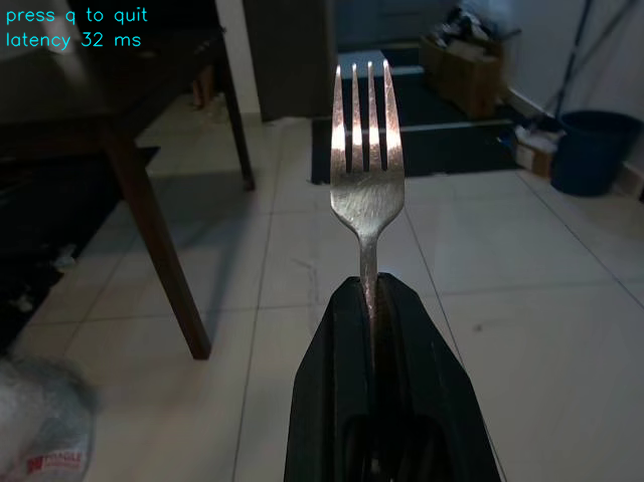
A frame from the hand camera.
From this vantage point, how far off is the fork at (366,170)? ~5 inches.
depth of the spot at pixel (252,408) ~38 inches.
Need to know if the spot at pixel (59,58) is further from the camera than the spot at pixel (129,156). Yes.
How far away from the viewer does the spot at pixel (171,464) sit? ~34 inches.
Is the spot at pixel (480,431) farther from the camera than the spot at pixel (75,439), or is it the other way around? The spot at pixel (75,439).
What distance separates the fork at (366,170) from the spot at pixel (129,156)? ~30 inches.
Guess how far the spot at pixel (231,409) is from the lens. ~38 inches.
